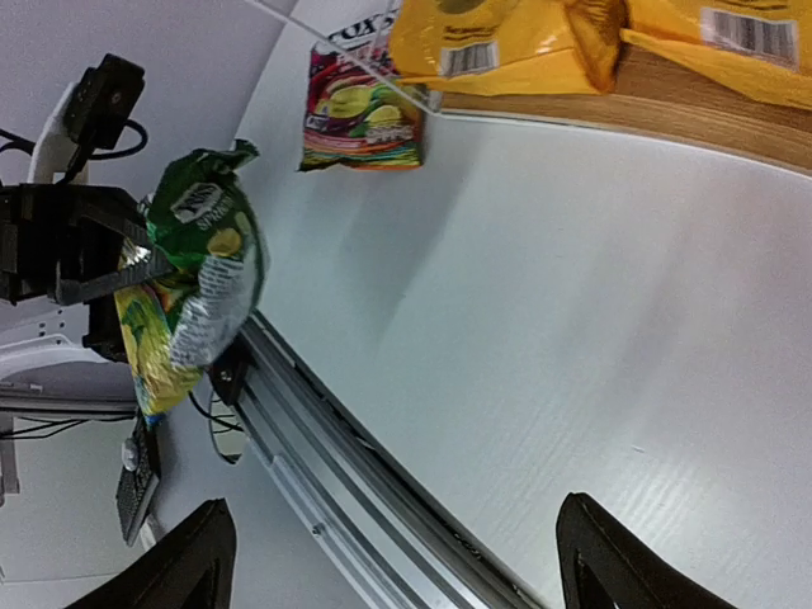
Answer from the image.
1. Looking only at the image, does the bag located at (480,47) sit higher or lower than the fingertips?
Higher
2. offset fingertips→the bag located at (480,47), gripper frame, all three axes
Right 49 mm, up 123 mm, forward 193 mm
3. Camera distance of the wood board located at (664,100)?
187 mm
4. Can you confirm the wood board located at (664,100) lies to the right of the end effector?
Yes
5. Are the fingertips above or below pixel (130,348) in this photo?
Below
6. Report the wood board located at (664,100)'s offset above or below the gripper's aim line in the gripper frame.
Up 104 mm
